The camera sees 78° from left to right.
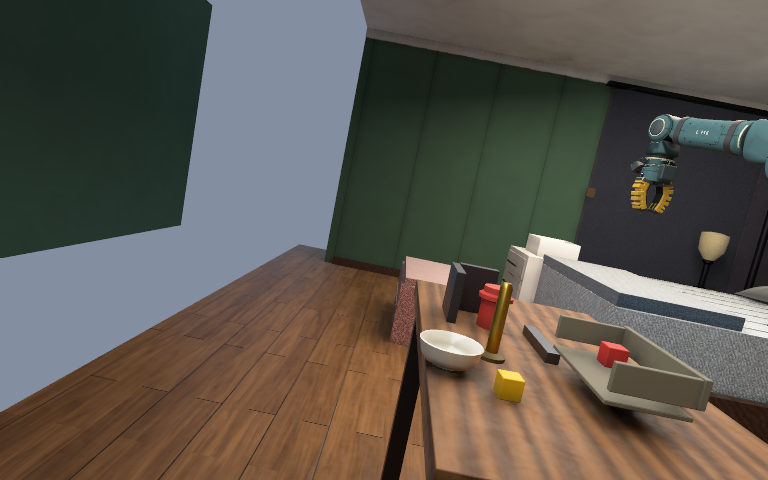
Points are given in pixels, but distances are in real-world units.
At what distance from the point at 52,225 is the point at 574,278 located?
13.386 ft

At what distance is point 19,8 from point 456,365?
387.8cm

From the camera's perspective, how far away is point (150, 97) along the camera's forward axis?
486.3cm

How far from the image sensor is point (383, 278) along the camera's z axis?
5350 mm

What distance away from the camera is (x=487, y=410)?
0.73m

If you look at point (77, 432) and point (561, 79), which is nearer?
point (77, 432)

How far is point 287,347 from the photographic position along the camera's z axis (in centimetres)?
283.6

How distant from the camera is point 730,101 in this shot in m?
5.17

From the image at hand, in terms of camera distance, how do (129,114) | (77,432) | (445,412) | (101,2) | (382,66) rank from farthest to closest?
1. (382,66)
2. (129,114)
3. (101,2)
4. (77,432)
5. (445,412)

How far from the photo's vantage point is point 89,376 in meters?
2.08

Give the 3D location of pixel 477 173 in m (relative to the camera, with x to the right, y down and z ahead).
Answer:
(1.069, -0.760, 5.407)

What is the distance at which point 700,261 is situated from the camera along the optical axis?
5.33 meters

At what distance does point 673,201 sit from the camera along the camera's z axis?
5264mm

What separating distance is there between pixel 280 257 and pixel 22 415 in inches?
144.67

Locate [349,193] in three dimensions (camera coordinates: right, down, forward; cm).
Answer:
(-40.3, -54.3, 551.8)

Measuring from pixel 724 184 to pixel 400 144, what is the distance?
3.60 m

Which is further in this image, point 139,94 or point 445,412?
point 139,94

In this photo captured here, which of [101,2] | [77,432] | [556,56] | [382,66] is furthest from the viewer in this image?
[382,66]

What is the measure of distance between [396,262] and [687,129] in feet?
14.95

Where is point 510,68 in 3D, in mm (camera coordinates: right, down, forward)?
(1409, -1910, 5267)

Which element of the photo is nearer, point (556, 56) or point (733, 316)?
point (733, 316)

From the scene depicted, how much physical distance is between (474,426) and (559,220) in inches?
202.88

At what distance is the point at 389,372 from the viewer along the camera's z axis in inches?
109.01
